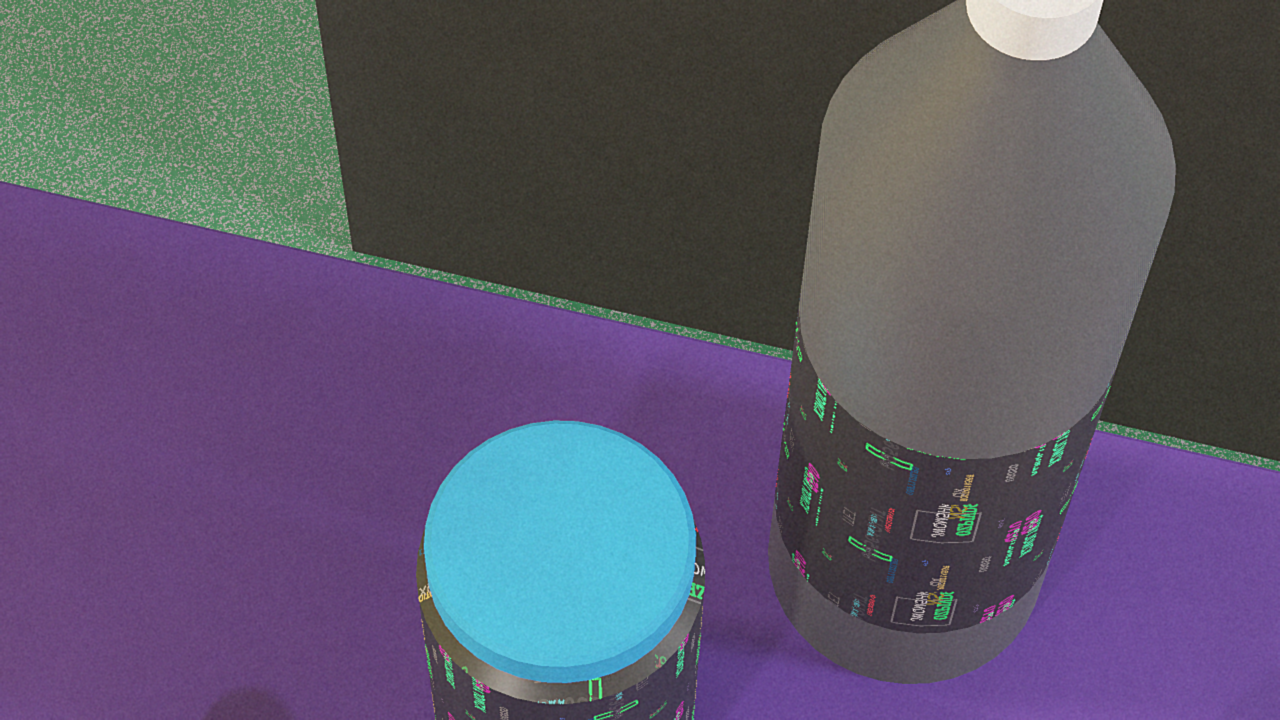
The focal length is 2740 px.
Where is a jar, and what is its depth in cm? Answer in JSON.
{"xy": [561, 581], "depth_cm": 72.9}
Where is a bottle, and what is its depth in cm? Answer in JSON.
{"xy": [959, 328], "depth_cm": 66.5}
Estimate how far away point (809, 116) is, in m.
1.41
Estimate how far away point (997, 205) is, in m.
0.64
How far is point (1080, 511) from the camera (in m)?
0.89
